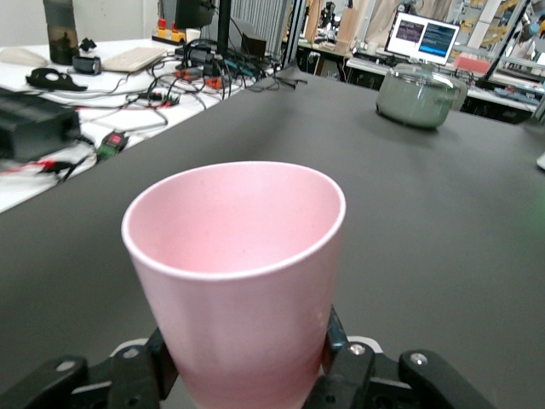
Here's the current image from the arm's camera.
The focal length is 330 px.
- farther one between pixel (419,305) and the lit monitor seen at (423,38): The lit monitor seen at (423,38)
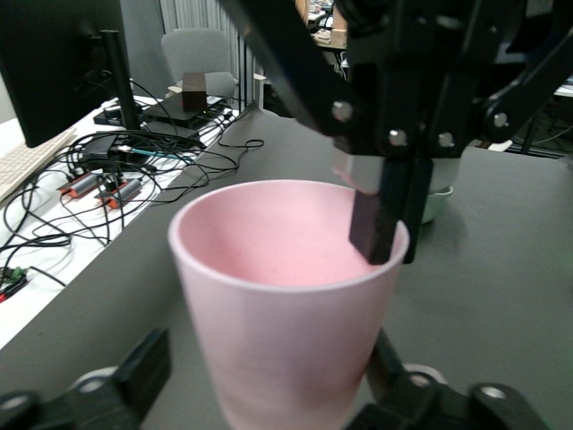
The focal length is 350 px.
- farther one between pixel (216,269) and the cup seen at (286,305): Pixel (216,269)
